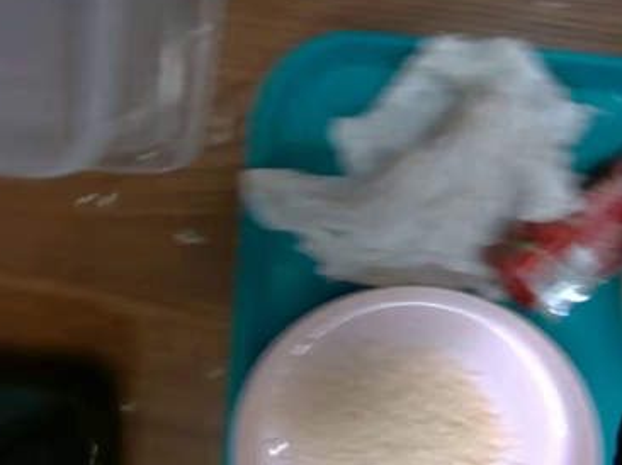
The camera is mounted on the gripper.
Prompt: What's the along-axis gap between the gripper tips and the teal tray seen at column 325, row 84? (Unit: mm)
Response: 211 millimetres

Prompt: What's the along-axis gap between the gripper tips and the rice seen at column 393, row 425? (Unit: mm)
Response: 147 millimetres

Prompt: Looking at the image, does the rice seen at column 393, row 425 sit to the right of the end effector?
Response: Yes

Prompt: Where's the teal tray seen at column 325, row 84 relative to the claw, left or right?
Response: Left

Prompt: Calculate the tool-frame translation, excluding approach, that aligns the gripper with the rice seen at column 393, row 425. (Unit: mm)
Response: Right 21 millimetres and down 151 millimetres

